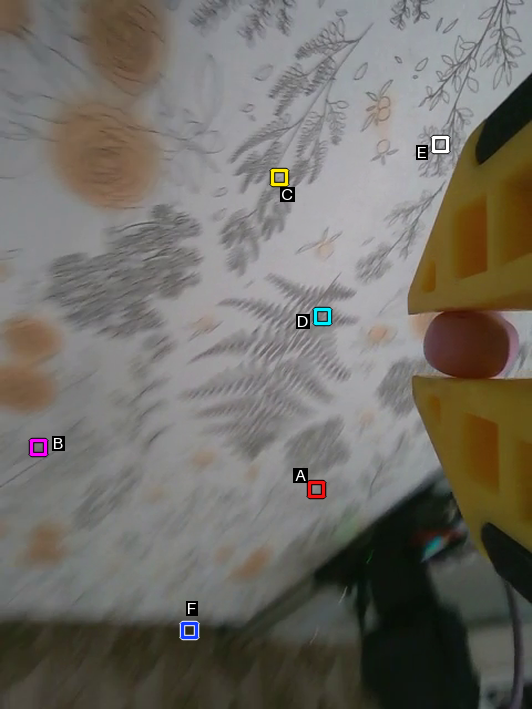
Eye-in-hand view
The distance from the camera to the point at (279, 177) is 7.3 inches.
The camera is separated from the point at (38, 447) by 11.1 inches.
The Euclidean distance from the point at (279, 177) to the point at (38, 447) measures 9.0 inches.
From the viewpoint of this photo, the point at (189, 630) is 23.6 inches away.
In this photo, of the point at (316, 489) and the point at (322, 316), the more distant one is the point at (316, 489).
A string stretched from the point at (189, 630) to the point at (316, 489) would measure 15.4 inches.
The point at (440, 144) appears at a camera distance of 7.2 inches.
